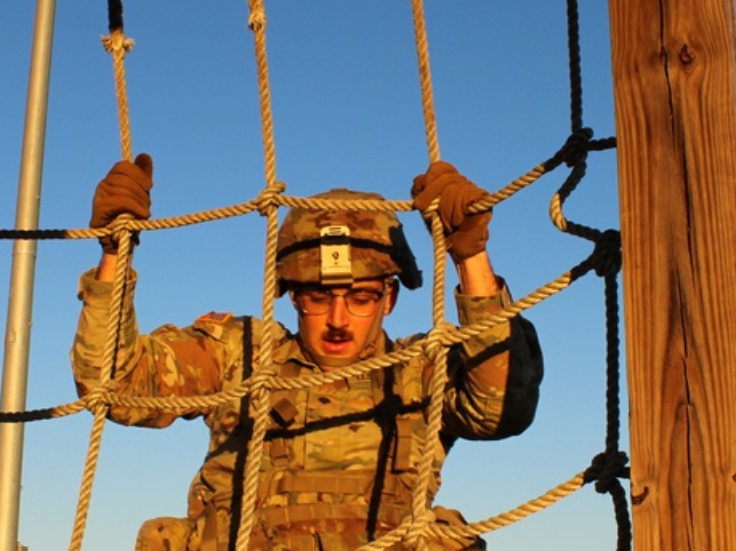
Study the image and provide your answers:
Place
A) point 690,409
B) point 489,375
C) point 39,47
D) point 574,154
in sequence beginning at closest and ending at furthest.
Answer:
point 690,409 < point 574,154 < point 489,375 < point 39,47

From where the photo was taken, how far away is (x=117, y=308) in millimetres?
3026

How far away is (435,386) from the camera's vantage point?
7.87 feet

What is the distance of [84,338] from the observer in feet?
10.8

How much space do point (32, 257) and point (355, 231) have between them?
5664mm

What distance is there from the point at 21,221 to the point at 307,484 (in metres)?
6.12

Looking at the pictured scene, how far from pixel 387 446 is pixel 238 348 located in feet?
1.75

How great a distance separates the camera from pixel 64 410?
2.89 meters

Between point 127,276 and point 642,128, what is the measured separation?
167 cm

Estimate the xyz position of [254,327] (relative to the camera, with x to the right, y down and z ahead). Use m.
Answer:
(-0.33, 0.15, 3.74)

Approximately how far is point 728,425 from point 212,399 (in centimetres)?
122

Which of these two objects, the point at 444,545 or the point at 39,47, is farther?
the point at 39,47

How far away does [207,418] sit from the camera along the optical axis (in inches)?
144

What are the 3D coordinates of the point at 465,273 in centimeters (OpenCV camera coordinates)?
(21, 0, 276)

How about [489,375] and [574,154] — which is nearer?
[574,154]

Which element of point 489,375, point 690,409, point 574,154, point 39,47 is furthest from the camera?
point 39,47

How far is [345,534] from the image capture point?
336cm

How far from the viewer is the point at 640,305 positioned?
1.88 metres

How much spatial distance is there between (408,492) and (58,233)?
3.71 ft

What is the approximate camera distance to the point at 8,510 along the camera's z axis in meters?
8.28

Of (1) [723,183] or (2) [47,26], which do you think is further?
(2) [47,26]

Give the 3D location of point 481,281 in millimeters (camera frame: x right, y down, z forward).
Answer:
(245, 12, 2766)

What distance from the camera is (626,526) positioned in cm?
213
